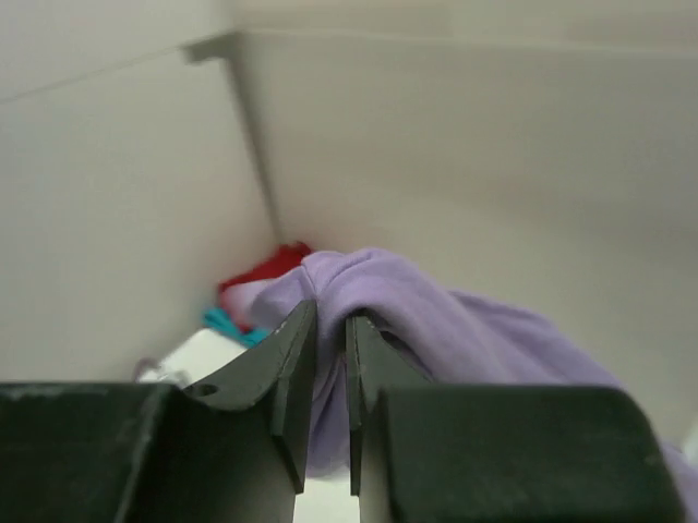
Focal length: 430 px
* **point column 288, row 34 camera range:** 60.7 cm.
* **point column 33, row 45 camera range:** 49.4 cm.
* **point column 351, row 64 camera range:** 57.8 cm.
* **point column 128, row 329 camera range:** 74.2 cm.
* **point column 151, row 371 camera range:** 82.8 cm.
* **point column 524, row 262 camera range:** 60.1 cm.
